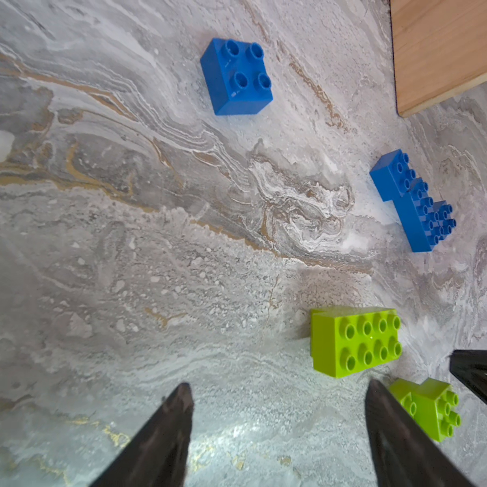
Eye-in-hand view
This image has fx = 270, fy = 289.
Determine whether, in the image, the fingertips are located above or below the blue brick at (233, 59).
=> below
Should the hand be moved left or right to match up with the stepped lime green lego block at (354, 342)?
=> right
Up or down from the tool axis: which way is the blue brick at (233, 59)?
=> up
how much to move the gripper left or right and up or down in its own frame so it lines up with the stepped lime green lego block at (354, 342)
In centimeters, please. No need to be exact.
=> right 4 centimeters and down 4 centimeters
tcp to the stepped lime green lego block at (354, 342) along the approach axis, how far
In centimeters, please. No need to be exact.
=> 6 centimeters
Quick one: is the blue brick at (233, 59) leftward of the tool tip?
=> yes
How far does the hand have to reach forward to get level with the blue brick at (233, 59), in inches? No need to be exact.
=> 4 inches
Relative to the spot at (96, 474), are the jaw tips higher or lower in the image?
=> higher
